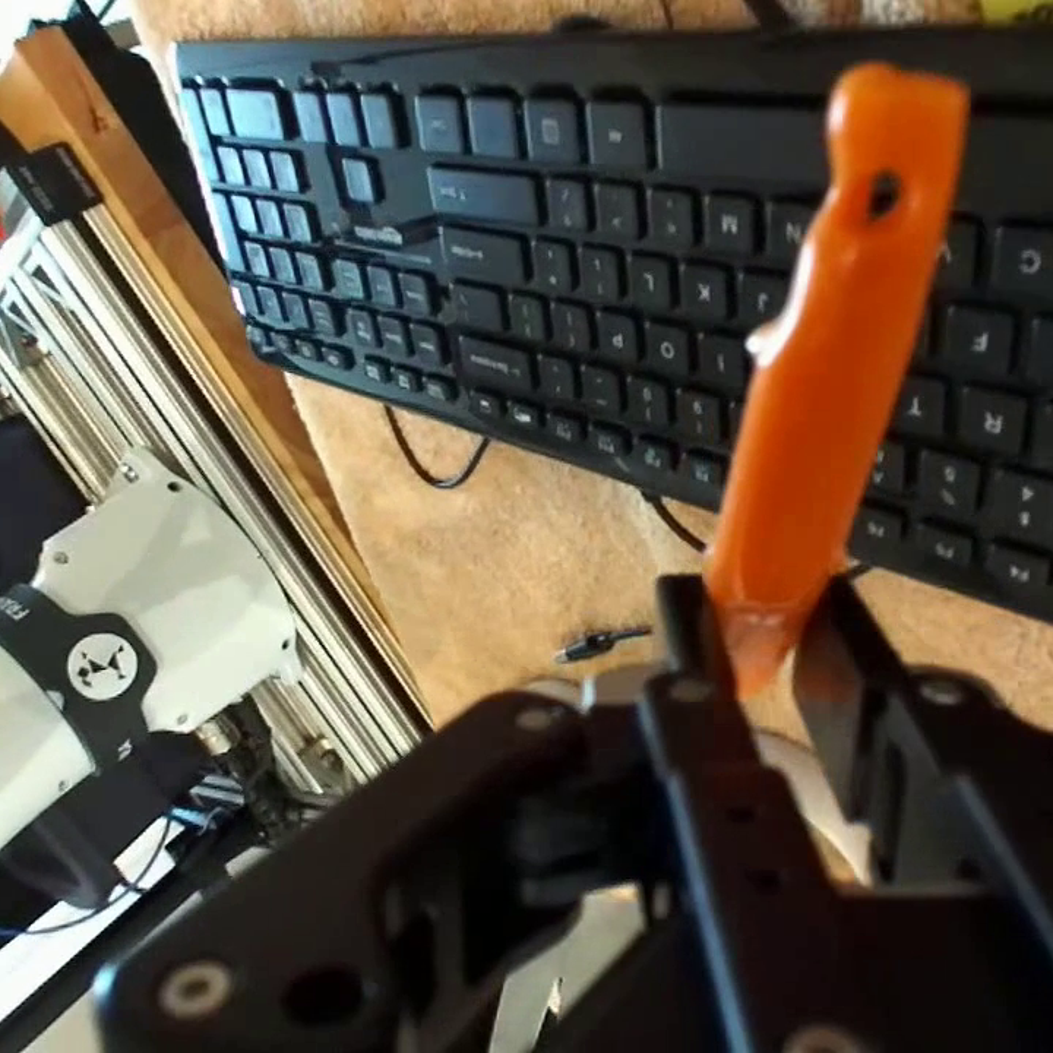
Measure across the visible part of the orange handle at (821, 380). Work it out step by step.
Real span ≈ 1.8 cm
Opposite edges: (753, 358), (893, 404)
Span in pixels = √((893 - 753)² + (404 - 358)²) = 147 px
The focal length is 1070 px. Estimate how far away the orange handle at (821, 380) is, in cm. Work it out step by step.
Depth = focal length · real span / span in pixels = 1070 · 1.8 / 147 = 13.1 cm
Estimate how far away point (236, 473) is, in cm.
64.7
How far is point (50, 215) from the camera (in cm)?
59.8
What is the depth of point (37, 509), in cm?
80.3
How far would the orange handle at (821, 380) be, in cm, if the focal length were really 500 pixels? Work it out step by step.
Depth = focal length · real span / span in pixels = 500 · 1.8 / 147 = 6.1 cm
